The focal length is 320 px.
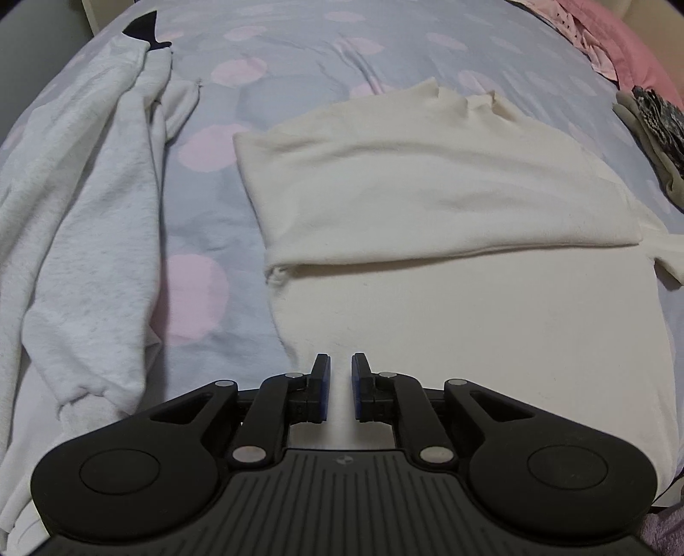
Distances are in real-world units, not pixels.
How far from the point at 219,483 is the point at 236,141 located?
0.784 ft

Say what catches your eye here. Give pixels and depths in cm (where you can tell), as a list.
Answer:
- cream sweater (470,308): 20.8 cm
- dark patterned garment (658,116)
- dotted bedsheet (299,56): 33.1 cm
- white sweatshirt (94,240): 18.6 cm

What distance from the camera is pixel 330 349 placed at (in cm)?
18.7

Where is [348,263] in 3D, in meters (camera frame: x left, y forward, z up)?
(-0.001, 0.210, 0.016)

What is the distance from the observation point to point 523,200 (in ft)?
0.750

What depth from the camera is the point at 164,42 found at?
0.322m

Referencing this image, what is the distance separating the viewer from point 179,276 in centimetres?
20.7

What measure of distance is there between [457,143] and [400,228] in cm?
12.8

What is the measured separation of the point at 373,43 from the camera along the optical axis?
361 millimetres

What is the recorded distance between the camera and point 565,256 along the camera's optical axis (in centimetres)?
24.2

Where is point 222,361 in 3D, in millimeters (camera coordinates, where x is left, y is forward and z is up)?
(79, 188, -47)

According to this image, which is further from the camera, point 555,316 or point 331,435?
point 555,316

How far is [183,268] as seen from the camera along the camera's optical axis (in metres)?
0.209

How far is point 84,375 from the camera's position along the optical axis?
0.128 meters

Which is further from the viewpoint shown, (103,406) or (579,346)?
(579,346)

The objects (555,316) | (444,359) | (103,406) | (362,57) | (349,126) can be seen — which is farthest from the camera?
(362,57)

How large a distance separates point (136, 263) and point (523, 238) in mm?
280

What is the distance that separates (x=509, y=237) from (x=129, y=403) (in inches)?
10.75
